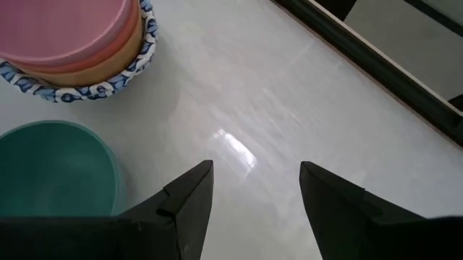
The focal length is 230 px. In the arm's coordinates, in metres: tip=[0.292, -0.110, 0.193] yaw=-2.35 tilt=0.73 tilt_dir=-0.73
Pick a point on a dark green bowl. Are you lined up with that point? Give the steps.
Dark green bowl: pixel (60, 174)
Spot straight below the gripper: (248, 202)
Error right in the picture ≈ -0.226 m
Error up in the picture ≈ 0.028 m
Picture right, in the arm's axes = (cos(yaw), sin(yaw)) = (cos(-2.35), sin(-2.35)) = (-0.703, -0.711)
Picture up, in the arm's axes = (-sin(yaw), cos(yaw)) = (0.711, -0.703)
Move = error right · picture right + error up · picture up = -0.226 · (-0.703, -0.711) + 0.028 · (0.711, -0.703) = (0.179, 0.141) m
Goal = tip + move = (0.292, -0.110) + (0.179, 0.141) = (0.471, 0.031) m
Length of the move = √(0.179² + 0.141²) = 0.228 m
Lined up (within 0.02 m)? 0.228 ≥ 0.02, so no
